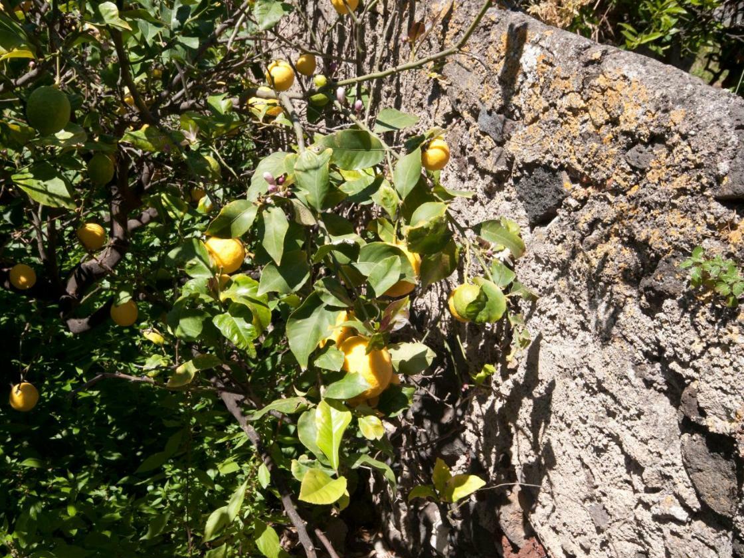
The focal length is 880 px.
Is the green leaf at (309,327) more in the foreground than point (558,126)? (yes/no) Yes.
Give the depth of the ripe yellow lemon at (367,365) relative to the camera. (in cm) 110.9
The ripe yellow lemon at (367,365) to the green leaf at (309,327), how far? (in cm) 9.9
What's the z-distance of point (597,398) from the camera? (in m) 1.308
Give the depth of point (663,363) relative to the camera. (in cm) 118.4
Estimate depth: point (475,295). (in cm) 115.8
